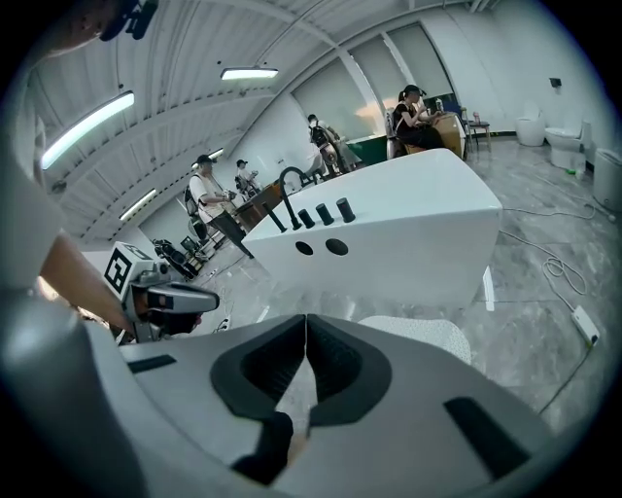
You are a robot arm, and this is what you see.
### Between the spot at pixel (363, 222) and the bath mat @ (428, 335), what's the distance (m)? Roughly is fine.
0.63

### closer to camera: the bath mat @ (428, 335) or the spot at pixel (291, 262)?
bath mat @ (428, 335)

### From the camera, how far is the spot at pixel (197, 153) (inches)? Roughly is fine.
131

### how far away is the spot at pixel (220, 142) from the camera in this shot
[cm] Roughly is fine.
364

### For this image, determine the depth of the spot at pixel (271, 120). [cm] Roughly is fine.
344

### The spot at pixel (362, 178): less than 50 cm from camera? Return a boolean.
False

